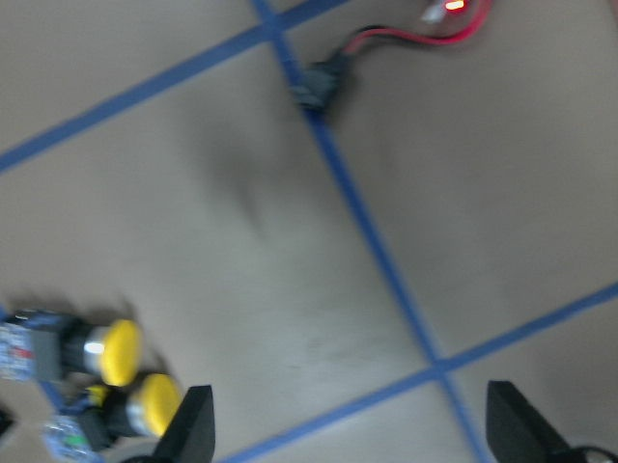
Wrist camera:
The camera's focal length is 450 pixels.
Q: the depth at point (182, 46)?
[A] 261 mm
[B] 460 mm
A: A
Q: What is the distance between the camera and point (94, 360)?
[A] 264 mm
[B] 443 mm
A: A
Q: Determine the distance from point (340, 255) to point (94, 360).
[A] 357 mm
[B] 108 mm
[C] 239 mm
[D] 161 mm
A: D
